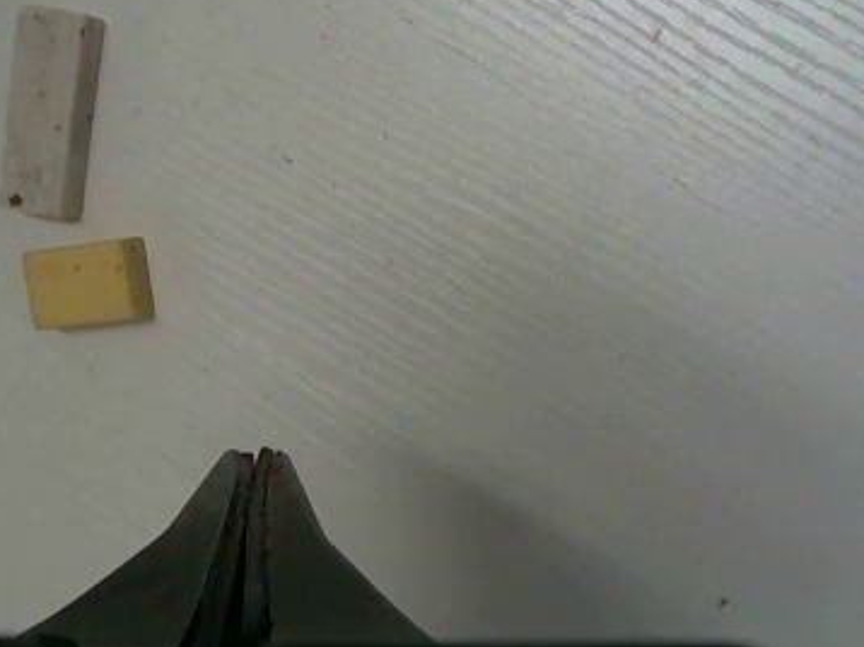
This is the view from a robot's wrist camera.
<question>Looking at the small white block eraser, how wide is it (cm)? Round it.</question>
<answer>The small white block eraser: about 2 cm.</answer>
<question>How much length does the small white block eraser have (cm)? Round it.</question>
<answer>Around 5 cm, longest side.</answer>
<question>Give me the range from the camera to the small white block eraser. Use cm. Round it.</question>
<answer>I'd say 25 cm.</answer>
